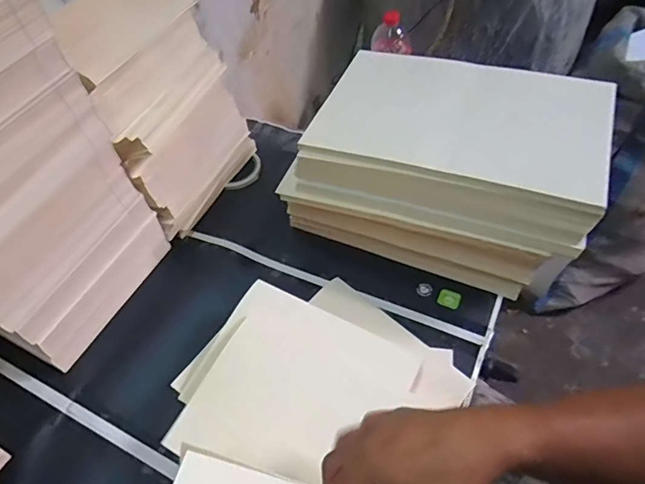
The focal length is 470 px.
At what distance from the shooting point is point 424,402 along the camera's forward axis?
50.8cm

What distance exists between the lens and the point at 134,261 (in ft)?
2.148

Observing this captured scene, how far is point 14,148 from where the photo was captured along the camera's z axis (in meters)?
0.453

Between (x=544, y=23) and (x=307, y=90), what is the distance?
59.8 centimetres

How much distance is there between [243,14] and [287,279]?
61.5 cm

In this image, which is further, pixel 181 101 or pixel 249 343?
pixel 181 101

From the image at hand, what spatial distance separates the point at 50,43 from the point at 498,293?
0.575m

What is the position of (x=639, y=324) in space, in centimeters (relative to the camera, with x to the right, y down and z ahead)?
(93.4, 24.5, 141.9)

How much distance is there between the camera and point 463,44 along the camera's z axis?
111.2cm

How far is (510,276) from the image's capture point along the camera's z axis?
0.578 metres

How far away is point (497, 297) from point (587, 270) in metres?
0.942

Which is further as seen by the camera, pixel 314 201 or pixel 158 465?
pixel 314 201

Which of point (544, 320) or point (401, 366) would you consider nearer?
point (401, 366)

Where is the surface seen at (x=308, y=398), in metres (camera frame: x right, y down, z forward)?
(-0.015, 0.163, 0.492)

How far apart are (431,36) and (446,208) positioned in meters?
0.784

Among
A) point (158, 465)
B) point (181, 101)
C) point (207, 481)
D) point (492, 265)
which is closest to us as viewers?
point (207, 481)

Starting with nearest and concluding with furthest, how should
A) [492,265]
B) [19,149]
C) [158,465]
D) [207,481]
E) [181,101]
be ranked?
1. [207,481]
2. [19,149]
3. [158,465]
4. [492,265]
5. [181,101]

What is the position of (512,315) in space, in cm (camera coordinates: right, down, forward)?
(56.6, 22.1, 142.6)

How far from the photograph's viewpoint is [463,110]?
69.4 cm

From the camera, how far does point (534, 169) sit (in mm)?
735

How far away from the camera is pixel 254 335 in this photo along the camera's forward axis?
0.523 meters

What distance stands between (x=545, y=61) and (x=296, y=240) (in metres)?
0.854

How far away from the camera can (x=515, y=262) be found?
553mm
